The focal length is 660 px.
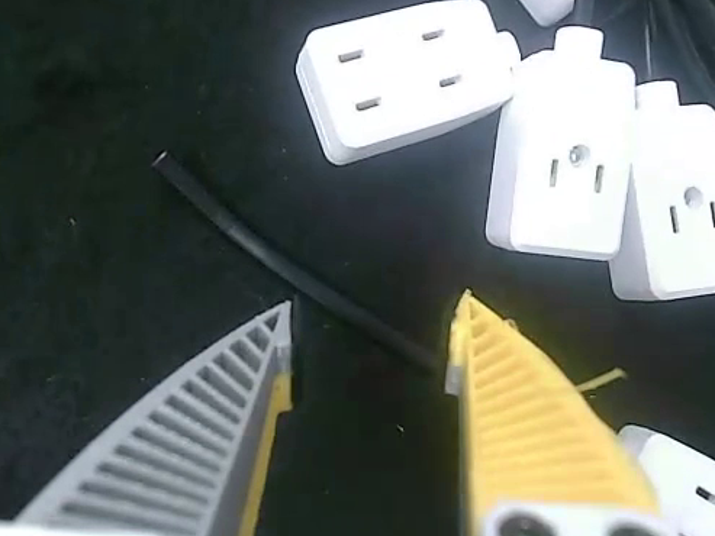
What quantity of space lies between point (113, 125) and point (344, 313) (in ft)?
0.240

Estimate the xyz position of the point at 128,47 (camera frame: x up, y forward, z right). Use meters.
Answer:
(0.055, 0.162, -0.057)

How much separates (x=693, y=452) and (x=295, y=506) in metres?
0.098

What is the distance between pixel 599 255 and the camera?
16.0 centimetres

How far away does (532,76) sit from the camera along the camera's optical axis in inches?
6.15

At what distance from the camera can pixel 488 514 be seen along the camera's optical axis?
0.241 ft

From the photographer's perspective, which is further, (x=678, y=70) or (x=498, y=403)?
(x=678, y=70)

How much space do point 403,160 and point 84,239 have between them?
81 millimetres

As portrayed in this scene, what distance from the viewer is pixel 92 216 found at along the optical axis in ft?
0.523

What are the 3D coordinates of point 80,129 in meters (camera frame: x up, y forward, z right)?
(0.034, 0.160, -0.067)

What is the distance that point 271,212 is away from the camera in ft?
0.546

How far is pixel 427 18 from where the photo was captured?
0.154 metres

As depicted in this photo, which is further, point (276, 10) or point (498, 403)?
point (276, 10)

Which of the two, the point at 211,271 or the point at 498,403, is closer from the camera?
the point at 498,403

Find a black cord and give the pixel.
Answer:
[280, 267]

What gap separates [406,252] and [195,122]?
6.3cm

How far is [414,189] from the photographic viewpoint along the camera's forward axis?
0.172 metres

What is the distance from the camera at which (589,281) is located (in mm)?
179
